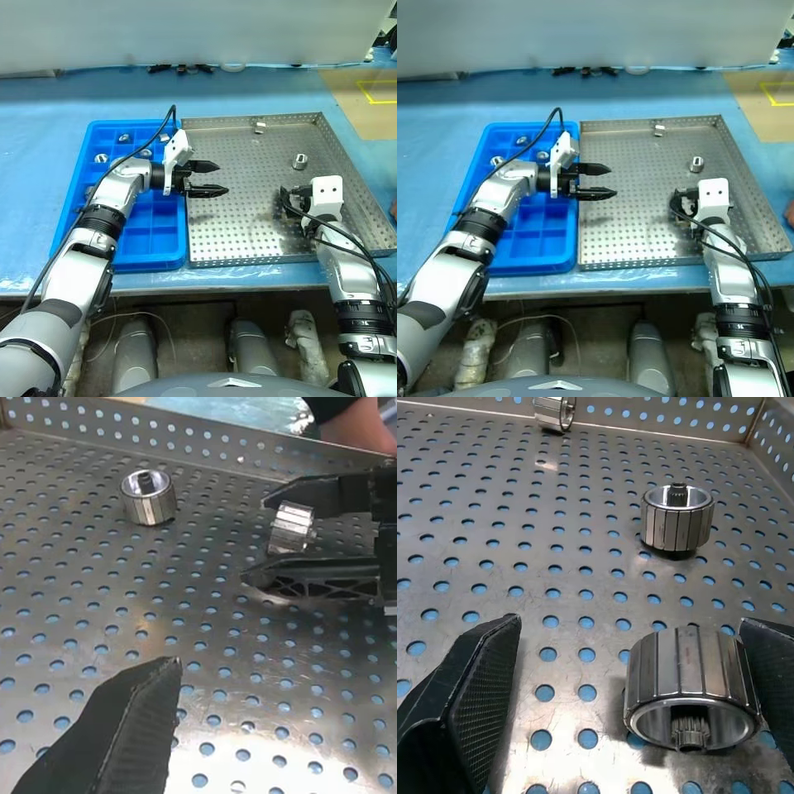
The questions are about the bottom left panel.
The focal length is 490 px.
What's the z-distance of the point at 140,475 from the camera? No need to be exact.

The estimated depth of the point at 140,475 from the camera is 0.33 m.

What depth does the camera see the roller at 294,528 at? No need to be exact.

Along the camera's viewing axis, the roller at 294,528 is 0.29 m out.

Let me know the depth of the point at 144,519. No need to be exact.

The estimated depth of the point at 144,519 from the camera is 0.32 m.

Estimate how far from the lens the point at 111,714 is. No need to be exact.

The point at 111,714 has a depth from the camera of 0.08 m.

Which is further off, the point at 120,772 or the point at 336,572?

Of the pair the point at 120,772 and the point at 336,572, the one farther out is the point at 336,572.

